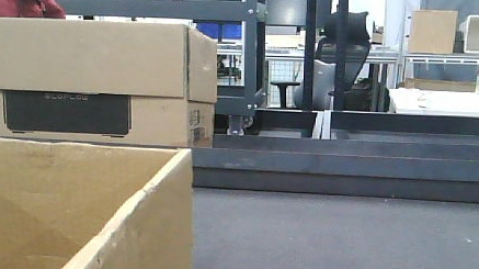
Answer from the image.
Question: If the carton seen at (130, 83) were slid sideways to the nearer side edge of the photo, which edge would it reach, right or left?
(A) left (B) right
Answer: (A)

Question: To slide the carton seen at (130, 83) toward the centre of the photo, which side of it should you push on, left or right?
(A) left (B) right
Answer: (A)

